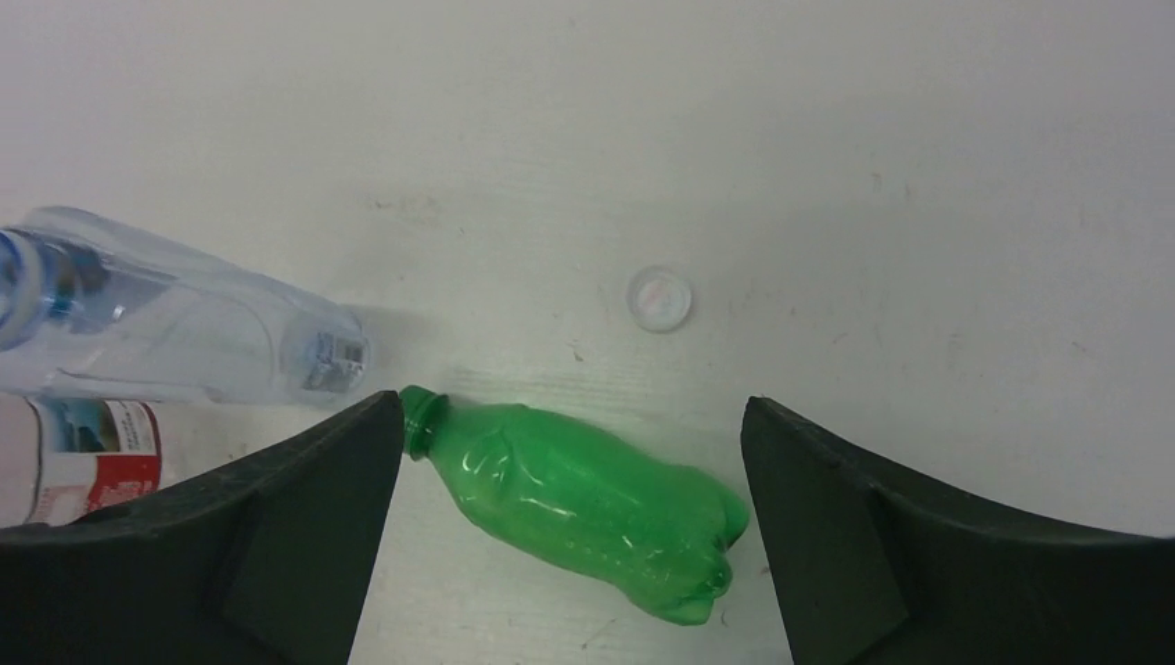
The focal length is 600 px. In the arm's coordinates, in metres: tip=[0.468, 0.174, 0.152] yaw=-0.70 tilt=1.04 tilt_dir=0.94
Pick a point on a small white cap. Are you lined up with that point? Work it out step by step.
Small white cap: pixel (658, 291)
Going straight down, the gripper lands at: (614, 417)
Offset right in the picture ≈ 0.022 m
Offset up in the picture ≈ 0.062 m
Picture right, in the arm's axes = (cos(yaw), sin(yaw)) = (cos(-0.70), sin(-0.70)) = (0.765, -0.644)
Picture up, in the arm's axes = (-sin(yaw), cos(yaw)) = (0.644, 0.765)
Move = offset right · picture right + offset up · picture up = 0.022 · (0.765, -0.644) + 0.062 · (0.644, 0.765) = (0.057, 0.033) m
New position = tip + move = (0.468, 0.174) + (0.057, 0.033) = (0.525, 0.207) m
Length of the move = √(0.057² + 0.033²) = 0.066 m
Lined up (within 0.02 m)? 0.066 ≥ 0.02, so no
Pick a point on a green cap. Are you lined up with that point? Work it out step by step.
Green cap: pixel (421, 402)
Going straight down, the gripper lands at: (614, 417)
Offset right in the picture ≈ -0.084 m
Offset up in the picture ≈ 0.006 m
Picture right, in the arm's axes = (cos(yaw), sin(yaw)) = (cos(-0.70), sin(-0.70)) = (0.765, -0.644)
Picture up, in the arm's axes = (-sin(yaw), cos(yaw)) = (0.644, 0.765)
Move = offset right · picture right + offset up · picture up = -0.084 · (0.765, -0.644) + 0.006 · (0.644, 0.765) = (-0.060, 0.059) m
New position = tip + move = (0.468, 0.174) + (-0.060, 0.059) = (0.408, 0.233) m
Length of the move = √((-0.060)² + 0.059²) = 0.084 m
Lined up (within 0.02 m)? 0.084 ≥ 0.02, so no
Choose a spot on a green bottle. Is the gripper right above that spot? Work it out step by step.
Green bottle: pixel (625, 518)
Going straight down, the gripper lands at: (614, 417)
Offset right in the picture ≈ 0.008 m
Offset up in the picture ≈ -0.040 m
Picture right, in the arm's axes = (cos(yaw), sin(yaw)) = (cos(-0.70), sin(-0.70)) = (0.765, -0.644)
Picture up, in the arm's axes = (-sin(yaw), cos(yaw)) = (0.644, 0.765)
Move = offset right · picture right + offset up · picture up = 0.008 · (0.765, -0.644) + (-0.040) · (0.644, 0.765) = (-0.020, -0.036) m
New position = tip + move = (0.468, 0.174) + (-0.020, -0.036) = (0.448, 0.138) m
Length of the move = √((-0.020)² + (-0.036)²) = 0.041 m
Lined up (within 0.02 m)? 0.041 ≥ 0.02, so no
